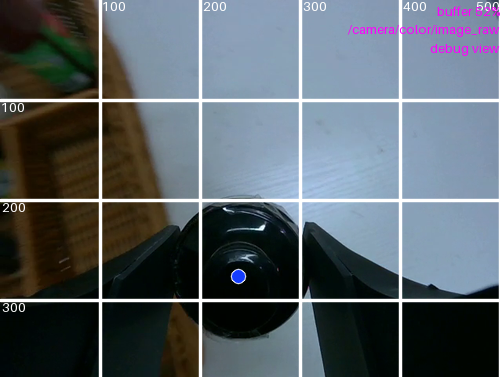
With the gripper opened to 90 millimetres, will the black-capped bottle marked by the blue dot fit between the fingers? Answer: Yes.
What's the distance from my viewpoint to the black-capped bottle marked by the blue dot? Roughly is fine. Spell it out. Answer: One hundred two millimetres.
